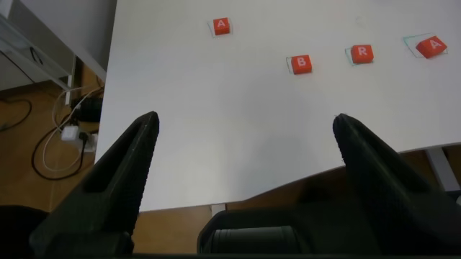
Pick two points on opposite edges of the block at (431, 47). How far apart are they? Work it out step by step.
Actual span ≈ 3.2 cm
Opposite edges: (424, 40), (438, 54)
Span in the image = sqrt((438 - 424)^2 + (54 - 40)^2) = 20 px
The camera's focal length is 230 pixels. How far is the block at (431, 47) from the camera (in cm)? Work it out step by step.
Distance from the camera = focal length * actual span / span in the image = 230 * 3.2 / 20 = 36.8 cm
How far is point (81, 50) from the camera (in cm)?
49.2
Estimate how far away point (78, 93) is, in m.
1.343
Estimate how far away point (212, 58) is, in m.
0.456
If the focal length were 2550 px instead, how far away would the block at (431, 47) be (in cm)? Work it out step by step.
Distance from the camera = focal length * actual span / span in the image = 2550 * 3.2 / 20 = 408.0 cm
